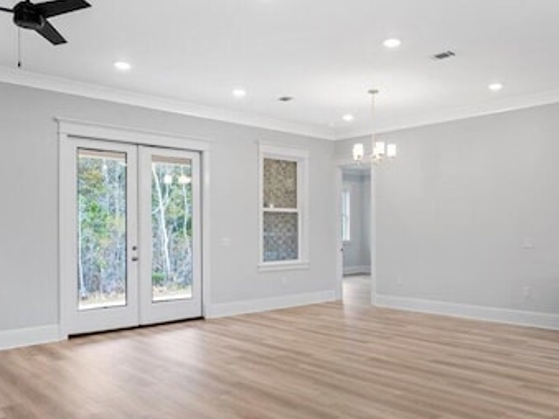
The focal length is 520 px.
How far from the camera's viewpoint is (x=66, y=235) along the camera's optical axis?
20.8 feet

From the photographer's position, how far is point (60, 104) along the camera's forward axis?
6.36m

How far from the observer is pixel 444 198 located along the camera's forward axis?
7418 millimetres

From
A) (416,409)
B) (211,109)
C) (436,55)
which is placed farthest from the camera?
(211,109)

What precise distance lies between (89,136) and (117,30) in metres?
2.15

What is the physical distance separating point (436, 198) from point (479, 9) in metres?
3.95

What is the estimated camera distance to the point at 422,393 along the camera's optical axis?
3841 millimetres

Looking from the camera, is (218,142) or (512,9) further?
(218,142)

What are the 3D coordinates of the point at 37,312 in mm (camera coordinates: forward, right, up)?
(6121, -2684, -1170)

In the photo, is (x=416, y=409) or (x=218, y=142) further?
(x=218, y=142)

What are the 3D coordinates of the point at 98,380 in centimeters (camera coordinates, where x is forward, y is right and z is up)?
(455, -152, -146)

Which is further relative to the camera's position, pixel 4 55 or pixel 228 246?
pixel 228 246

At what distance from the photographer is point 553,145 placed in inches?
245

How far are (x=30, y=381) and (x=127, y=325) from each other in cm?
222

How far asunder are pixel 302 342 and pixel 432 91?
3442 millimetres

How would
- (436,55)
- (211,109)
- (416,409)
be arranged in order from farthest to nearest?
(211,109), (436,55), (416,409)

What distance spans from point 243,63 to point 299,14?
1432mm

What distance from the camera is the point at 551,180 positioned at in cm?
624

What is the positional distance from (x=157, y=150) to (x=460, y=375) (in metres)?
4.79

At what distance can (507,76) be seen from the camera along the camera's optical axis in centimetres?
566

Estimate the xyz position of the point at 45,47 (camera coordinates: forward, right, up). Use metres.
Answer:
(5.20, -2.15, 1.50)

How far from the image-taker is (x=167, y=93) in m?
6.88

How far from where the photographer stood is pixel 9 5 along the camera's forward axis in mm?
4292
